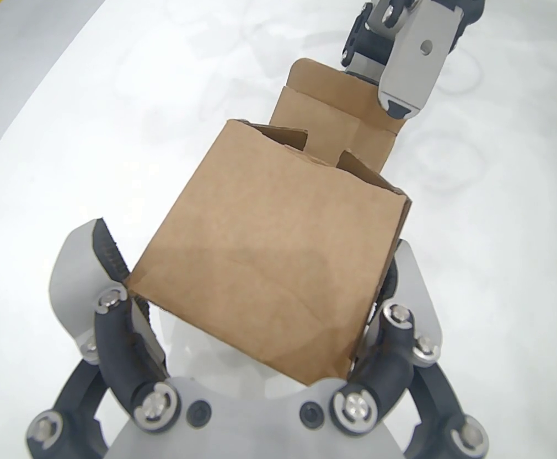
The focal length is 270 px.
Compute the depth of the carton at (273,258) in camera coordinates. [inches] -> 3.7
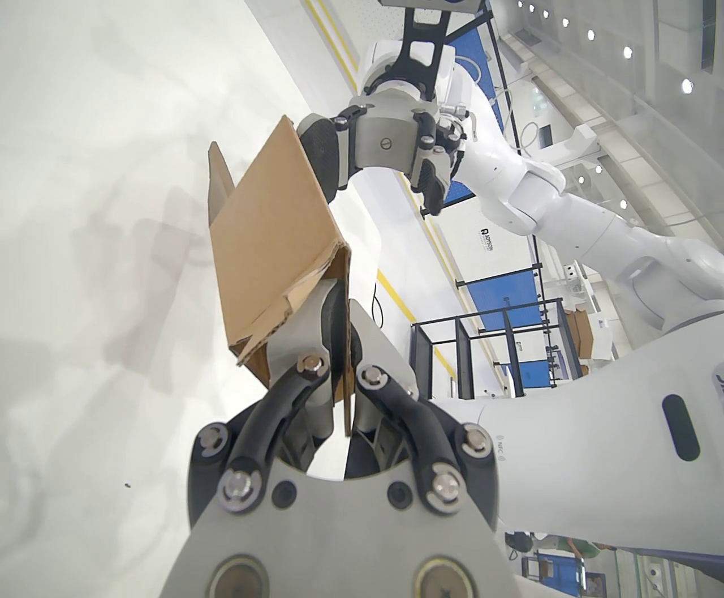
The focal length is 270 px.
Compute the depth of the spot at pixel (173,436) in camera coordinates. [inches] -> 8.5
